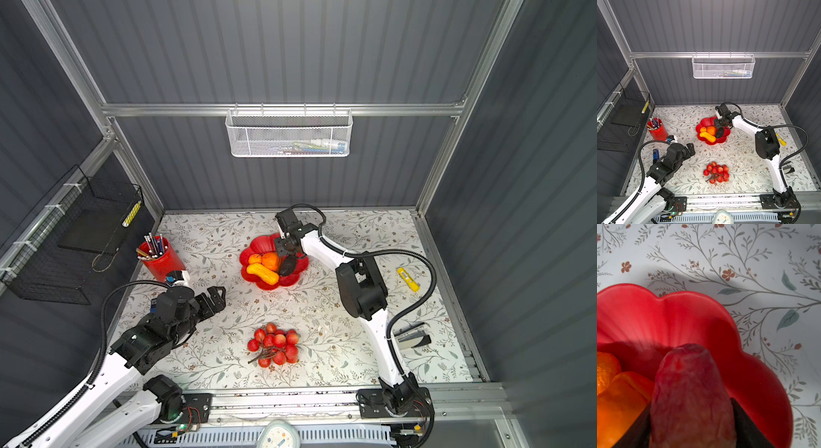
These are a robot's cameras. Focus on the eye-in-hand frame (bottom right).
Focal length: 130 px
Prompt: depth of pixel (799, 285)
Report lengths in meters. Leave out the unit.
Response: 0.169

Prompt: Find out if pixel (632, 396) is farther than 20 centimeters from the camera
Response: No

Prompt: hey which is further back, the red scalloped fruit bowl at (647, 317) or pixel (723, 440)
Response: red scalloped fruit bowl at (647, 317)

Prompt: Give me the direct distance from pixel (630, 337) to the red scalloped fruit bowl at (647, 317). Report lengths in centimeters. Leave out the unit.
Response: 3.8

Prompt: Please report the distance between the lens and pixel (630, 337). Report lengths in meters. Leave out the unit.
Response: 0.141

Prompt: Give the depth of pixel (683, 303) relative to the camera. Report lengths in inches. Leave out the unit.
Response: 4.6

